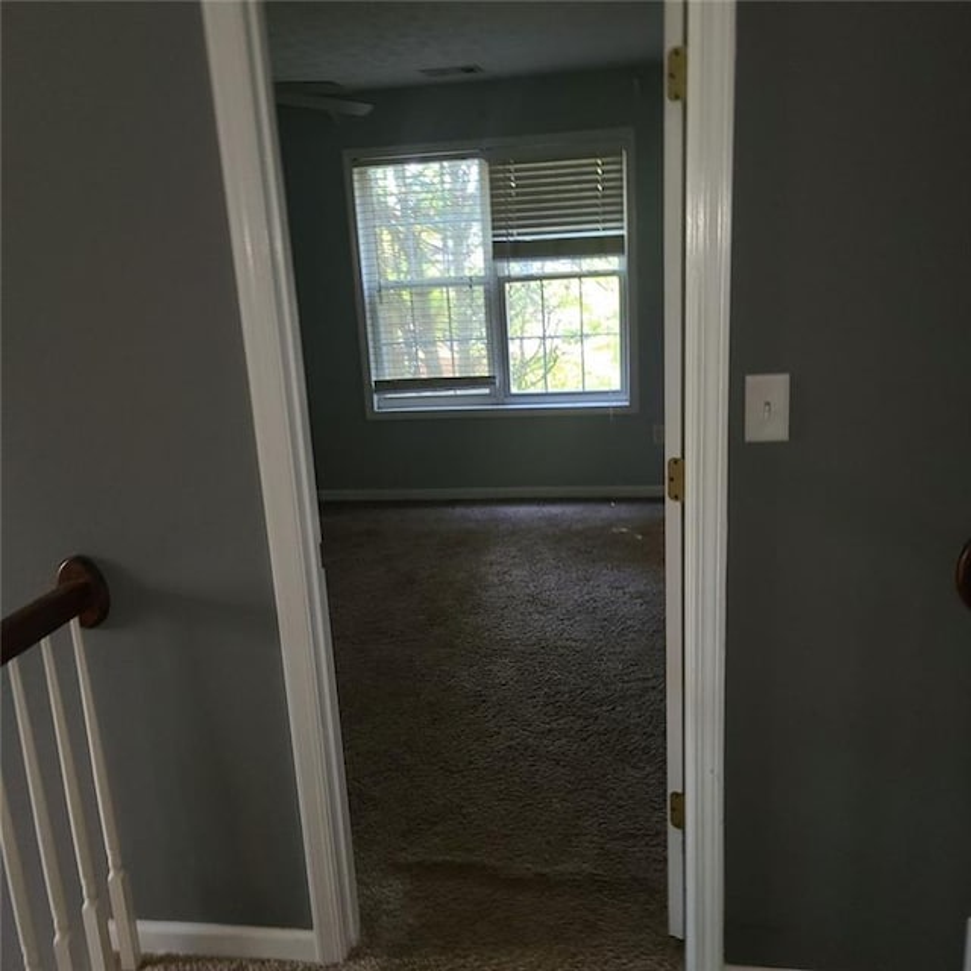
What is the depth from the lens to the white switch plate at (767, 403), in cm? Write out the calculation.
Opposite edges: (767, 373), (767, 443)
Real size across the view ≈ 11.8 cm
Size in the image = 443 - 373 = 70 px
Focal length ≈ 870 px
Depth = focal length · real size / size in the image = 870 · 11.8 / 70 = 146.7 cm
